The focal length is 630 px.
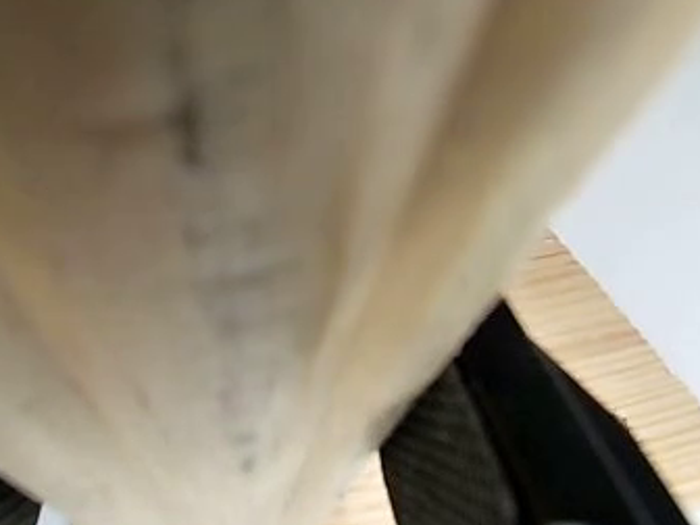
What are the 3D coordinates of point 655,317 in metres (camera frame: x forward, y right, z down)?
(0.326, 0.137, 0.024)

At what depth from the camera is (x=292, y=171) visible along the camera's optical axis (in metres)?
0.047

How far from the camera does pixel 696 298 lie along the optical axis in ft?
1.104

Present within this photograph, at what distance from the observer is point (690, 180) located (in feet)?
1.307

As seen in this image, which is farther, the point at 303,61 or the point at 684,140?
the point at 684,140

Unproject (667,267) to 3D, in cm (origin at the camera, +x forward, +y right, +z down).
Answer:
(34.9, 15.3, 0.1)

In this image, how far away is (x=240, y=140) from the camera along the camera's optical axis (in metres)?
0.046

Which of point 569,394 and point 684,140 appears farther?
point 684,140

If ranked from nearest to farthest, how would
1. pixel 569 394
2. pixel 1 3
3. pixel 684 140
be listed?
pixel 1 3 → pixel 569 394 → pixel 684 140

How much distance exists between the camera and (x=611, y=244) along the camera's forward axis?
14.10 inches

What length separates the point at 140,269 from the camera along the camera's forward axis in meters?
0.047

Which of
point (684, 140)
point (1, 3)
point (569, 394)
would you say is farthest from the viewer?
point (684, 140)

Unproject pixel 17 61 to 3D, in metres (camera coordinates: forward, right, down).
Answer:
(0.043, -0.025, -0.015)

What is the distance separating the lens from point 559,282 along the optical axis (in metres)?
0.306

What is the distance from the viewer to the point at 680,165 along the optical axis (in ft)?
1.336

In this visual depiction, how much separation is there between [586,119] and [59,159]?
0.141 ft

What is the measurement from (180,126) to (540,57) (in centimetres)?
2.9

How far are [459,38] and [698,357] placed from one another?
0.997ft

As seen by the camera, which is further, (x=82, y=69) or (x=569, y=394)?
(x=569, y=394)

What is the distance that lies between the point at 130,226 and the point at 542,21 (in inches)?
1.40

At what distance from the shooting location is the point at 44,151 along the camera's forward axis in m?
0.044
